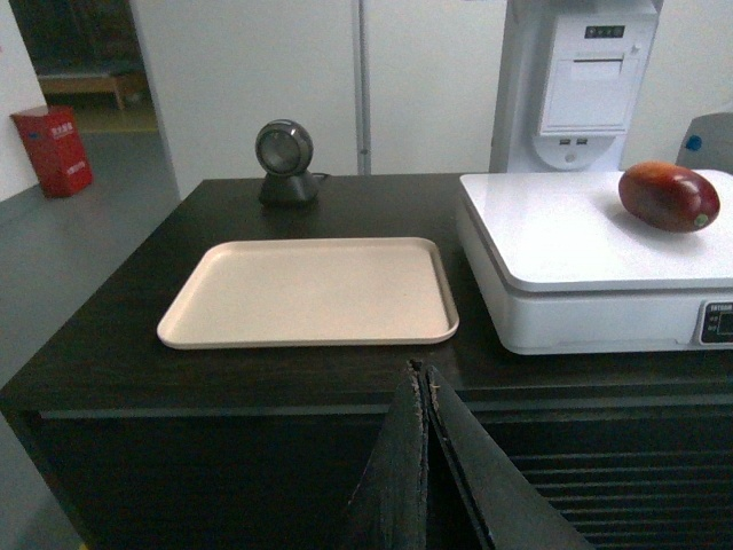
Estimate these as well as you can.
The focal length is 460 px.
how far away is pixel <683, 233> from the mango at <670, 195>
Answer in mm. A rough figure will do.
roughly 49 millimeters
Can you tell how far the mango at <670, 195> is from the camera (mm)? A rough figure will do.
roughly 416 millimeters
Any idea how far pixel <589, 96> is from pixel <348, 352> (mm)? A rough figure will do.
roughly 459 millimeters
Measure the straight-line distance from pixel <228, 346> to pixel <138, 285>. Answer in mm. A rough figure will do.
roughly 197 millimeters
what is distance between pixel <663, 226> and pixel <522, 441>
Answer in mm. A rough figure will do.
roughly 241 millimeters
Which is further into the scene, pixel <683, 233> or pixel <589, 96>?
pixel <589, 96>
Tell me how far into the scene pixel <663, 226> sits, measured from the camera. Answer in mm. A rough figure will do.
roughly 430 millimeters
